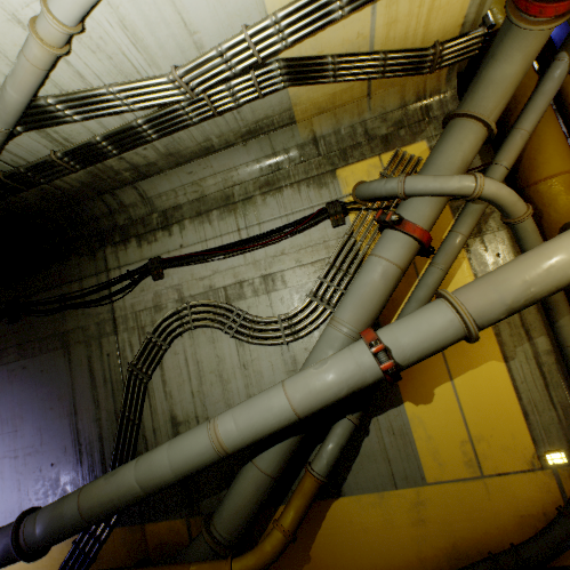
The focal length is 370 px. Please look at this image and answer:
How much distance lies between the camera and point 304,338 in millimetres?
5351

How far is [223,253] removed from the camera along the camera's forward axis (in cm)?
569

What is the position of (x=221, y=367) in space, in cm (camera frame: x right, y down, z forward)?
(-100, 126, 550)

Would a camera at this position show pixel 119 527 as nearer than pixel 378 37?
No

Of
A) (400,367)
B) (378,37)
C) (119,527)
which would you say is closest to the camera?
(400,367)

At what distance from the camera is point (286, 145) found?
5706mm

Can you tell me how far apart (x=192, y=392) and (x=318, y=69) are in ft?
15.5

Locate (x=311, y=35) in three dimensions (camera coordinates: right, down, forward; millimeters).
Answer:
(262, -2680, 4006)

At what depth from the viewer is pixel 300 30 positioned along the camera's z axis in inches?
146

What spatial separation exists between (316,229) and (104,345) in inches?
157

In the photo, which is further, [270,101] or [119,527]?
[119,527]

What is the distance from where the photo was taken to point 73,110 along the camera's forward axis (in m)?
3.86

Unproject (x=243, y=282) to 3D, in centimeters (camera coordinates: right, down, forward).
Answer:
(-66, -3, 564)

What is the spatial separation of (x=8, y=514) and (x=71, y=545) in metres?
1.34

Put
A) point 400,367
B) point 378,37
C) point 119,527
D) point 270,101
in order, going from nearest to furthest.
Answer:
point 400,367 → point 378,37 → point 270,101 → point 119,527

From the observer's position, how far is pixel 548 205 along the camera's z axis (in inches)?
192

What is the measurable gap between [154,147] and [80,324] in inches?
130

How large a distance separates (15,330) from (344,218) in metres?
6.13

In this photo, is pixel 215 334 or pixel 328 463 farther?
pixel 215 334

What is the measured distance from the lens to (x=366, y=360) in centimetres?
399

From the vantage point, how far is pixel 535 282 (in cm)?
383

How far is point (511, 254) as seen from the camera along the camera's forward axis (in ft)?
16.6

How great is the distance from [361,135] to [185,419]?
5.07 meters
